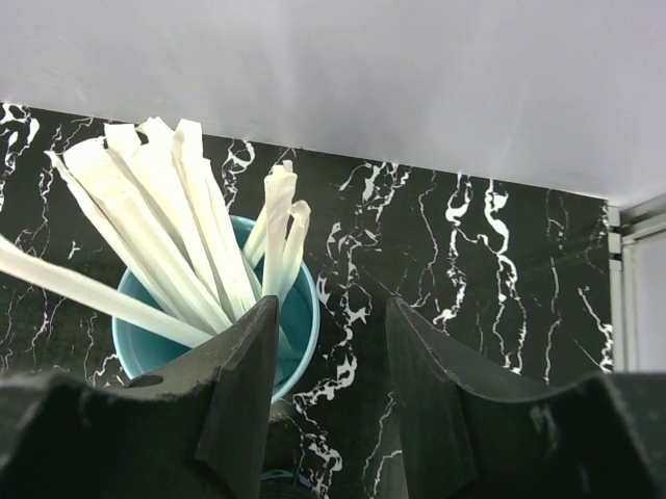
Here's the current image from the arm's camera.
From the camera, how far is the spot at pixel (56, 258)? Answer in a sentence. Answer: The spot at pixel (56, 258) sits 14.1 in from the camera.
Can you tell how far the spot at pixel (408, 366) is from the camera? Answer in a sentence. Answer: From the viewpoint of this photo, the spot at pixel (408, 366) is 4.1 in away.
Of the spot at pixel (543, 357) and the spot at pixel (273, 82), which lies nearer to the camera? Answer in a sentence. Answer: Of the spot at pixel (543, 357) and the spot at pixel (273, 82), the shallower in depth is the spot at pixel (273, 82).
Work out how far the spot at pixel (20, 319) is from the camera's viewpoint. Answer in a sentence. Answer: As far as I can tell, the spot at pixel (20, 319) is 13.5 in from the camera.
